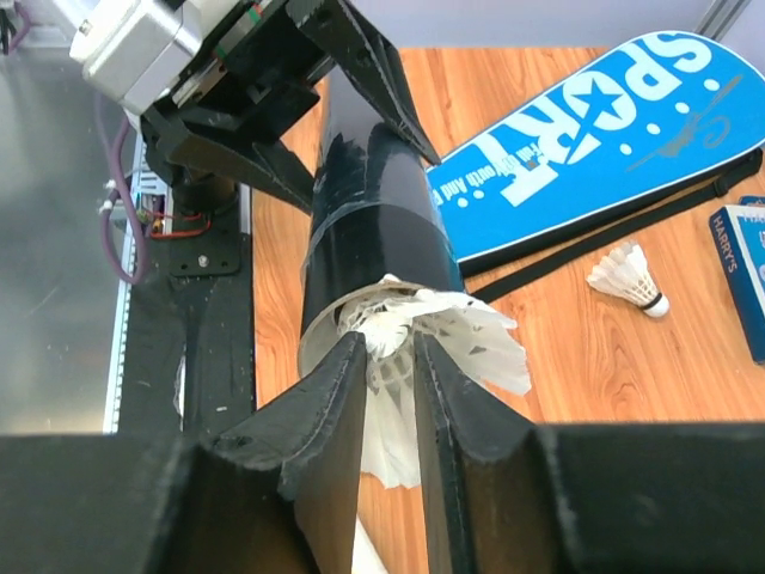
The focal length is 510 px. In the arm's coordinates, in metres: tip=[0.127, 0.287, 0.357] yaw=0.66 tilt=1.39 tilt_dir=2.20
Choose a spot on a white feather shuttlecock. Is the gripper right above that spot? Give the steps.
White feather shuttlecock: pixel (393, 313)
Where the gripper would land: (373, 346)
Error right in the picture ≈ 0.006 m
Error up in the picture ≈ 0.009 m
Picture right, in the arm's axes = (cos(yaw), sin(yaw)) = (cos(0.66), sin(0.66)) = (0.790, 0.613)
Picture up, in the arm's axes = (-sin(yaw), cos(yaw)) = (-0.613, 0.790)
Move = error right * picture right + error up * picture up = 0.006 * (0.790, 0.613) + 0.009 * (-0.613, 0.790) = (-0.001, 0.011) m
Goal = tip + move = (0.127, 0.287) + (-0.001, 0.011) = (0.126, 0.298) m
Distance to move = sqrt((-0.001)^2 + 0.011^2) = 0.011 m
Lined up (within 0.02 m)? 0.011 < 0.02, so yes
